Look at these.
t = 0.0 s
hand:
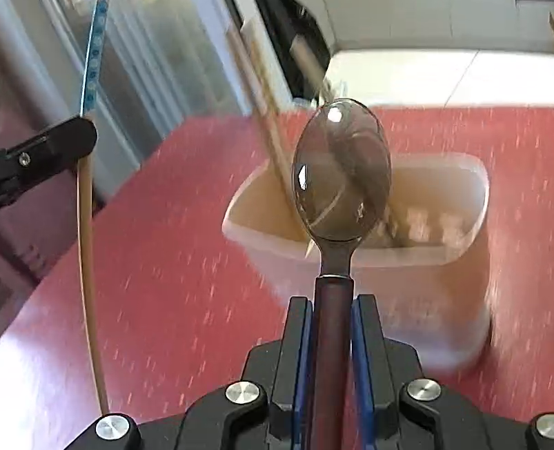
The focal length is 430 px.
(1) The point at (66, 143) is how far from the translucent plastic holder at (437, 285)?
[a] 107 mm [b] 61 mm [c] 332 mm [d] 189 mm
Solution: [d] 189 mm
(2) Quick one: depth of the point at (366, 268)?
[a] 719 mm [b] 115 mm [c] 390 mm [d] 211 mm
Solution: [d] 211 mm
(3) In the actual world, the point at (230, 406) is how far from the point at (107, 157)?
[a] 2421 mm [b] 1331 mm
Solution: [b] 1331 mm
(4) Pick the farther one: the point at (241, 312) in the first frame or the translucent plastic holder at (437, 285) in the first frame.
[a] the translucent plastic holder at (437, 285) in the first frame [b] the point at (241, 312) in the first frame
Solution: [b] the point at (241, 312) in the first frame
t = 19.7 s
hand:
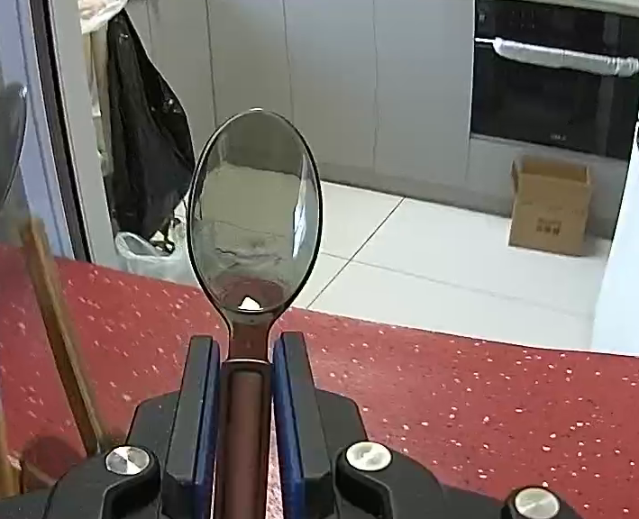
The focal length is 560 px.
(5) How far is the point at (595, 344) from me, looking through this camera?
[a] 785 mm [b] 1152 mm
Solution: [b] 1152 mm
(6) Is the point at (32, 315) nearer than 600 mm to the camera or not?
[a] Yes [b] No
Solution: [a] Yes
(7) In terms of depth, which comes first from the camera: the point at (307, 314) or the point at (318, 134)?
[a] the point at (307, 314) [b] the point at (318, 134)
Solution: [a] the point at (307, 314)
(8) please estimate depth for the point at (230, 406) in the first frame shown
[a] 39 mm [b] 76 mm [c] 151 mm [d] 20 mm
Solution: [b] 76 mm
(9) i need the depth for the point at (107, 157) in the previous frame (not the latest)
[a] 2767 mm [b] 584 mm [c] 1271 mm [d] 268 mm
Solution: [c] 1271 mm
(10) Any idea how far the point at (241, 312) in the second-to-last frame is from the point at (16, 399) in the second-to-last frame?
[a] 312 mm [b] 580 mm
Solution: [a] 312 mm
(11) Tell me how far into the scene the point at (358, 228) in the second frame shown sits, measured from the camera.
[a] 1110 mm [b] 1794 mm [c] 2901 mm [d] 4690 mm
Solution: [b] 1794 mm
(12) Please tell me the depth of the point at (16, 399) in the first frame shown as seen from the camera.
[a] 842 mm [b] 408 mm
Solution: [b] 408 mm
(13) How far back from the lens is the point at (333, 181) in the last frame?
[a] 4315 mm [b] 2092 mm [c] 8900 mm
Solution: [b] 2092 mm
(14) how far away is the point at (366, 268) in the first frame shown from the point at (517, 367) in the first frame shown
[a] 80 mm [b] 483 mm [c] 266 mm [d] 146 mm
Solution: [d] 146 mm
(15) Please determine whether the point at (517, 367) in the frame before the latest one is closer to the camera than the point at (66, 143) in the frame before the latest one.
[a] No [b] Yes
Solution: [a] No
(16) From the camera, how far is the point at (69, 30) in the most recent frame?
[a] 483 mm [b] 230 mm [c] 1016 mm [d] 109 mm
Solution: [a] 483 mm
